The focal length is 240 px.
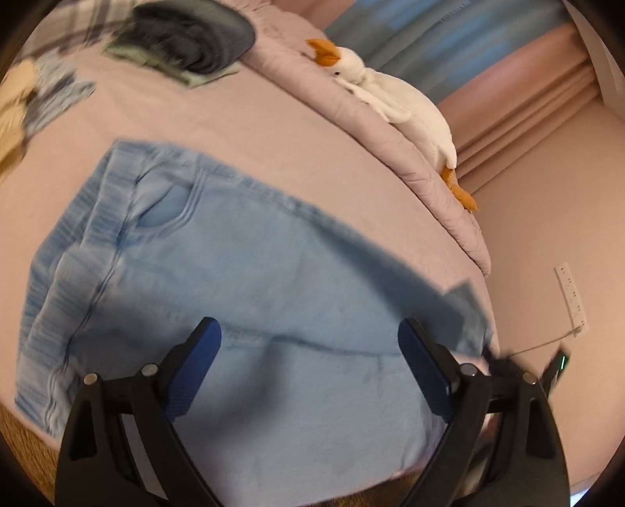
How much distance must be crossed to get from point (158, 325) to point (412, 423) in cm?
31.2

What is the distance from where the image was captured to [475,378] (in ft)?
0.202

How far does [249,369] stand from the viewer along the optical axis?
0.164 meters

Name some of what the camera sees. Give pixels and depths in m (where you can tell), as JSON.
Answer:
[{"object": "pink bed", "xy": [243, 129], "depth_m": 0.297}, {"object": "light blue pants", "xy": [243, 281], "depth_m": 0.189}, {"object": "elastic waistband", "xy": [77, 241]}, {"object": "white plush goose", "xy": [395, 101], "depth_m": 0.634}, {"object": "rolled quilt", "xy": [430, 171], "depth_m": 0.675}]

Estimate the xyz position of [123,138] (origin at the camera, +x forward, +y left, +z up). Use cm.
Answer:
(16.9, 19.9, 12.3)

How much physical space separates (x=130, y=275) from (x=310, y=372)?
0.167 metres

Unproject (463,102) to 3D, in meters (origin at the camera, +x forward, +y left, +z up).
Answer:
(1.033, -0.917, 0.939)

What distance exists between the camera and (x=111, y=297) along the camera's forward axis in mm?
117

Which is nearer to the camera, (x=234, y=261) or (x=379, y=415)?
(x=234, y=261)

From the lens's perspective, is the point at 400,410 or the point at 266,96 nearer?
the point at 400,410

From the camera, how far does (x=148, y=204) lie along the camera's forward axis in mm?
150

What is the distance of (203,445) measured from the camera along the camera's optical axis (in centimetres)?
11.2

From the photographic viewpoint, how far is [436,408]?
6.8cm

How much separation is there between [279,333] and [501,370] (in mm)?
294

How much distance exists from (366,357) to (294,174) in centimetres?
25.3

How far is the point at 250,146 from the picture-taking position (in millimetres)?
291

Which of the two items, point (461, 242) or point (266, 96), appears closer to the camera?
point (266, 96)

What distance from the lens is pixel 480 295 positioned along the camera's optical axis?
2.335 feet
